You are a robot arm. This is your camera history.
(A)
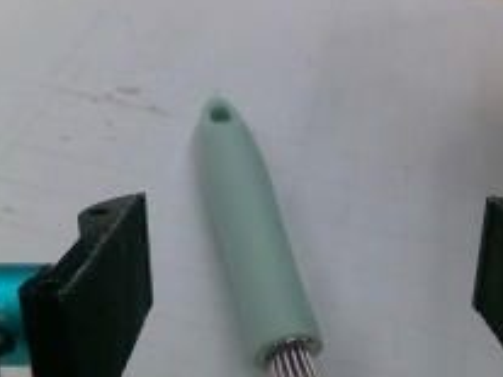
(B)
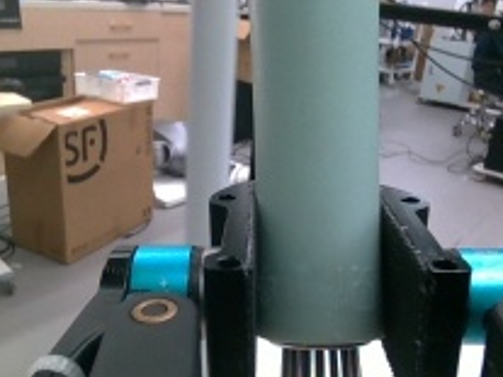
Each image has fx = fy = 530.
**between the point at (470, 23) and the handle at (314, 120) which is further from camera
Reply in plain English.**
Of the point at (470, 23) and the handle at (314, 120), the more remote from the camera is the point at (470, 23).

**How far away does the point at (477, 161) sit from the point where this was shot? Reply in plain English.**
The distance from the camera to the point at (477, 161) is 358.0 centimetres.

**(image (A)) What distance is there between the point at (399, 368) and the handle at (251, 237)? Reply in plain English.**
The 3D distance between the point at (399, 368) and the handle at (251, 237) comes to 6.4 centimetres.

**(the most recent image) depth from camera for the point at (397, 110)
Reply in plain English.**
The z-distance from the camera to the point at (397, 110) is 528.0 centimetres.

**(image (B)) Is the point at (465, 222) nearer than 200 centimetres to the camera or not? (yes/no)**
no

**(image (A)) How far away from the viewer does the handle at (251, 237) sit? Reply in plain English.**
Along the camera's viewing axis, the handle at (251, 237) is 17.3 centimetres out.

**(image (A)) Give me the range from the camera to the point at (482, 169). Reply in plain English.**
The range from the camera to the point at (482, 169) is 24.6 centimetres.

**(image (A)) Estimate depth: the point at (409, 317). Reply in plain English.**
The z-distance from the camera to the point at (409, 317) is 18.3 centimetres.

